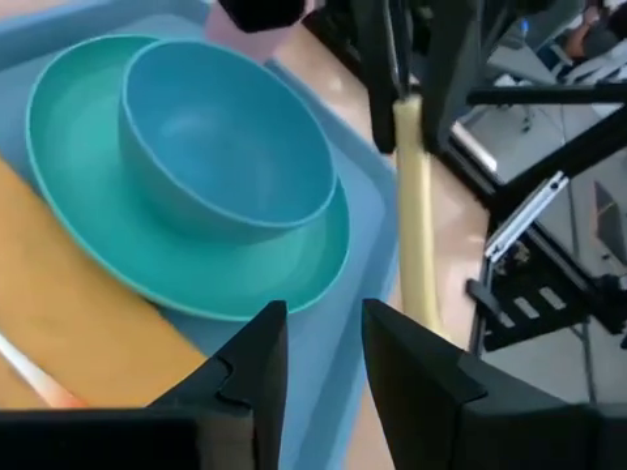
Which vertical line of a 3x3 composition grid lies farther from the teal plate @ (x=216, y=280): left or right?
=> right
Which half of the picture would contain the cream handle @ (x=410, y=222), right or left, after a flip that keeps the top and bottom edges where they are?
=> left
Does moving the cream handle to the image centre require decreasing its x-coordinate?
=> yes
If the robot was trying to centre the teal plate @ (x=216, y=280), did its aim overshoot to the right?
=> yes
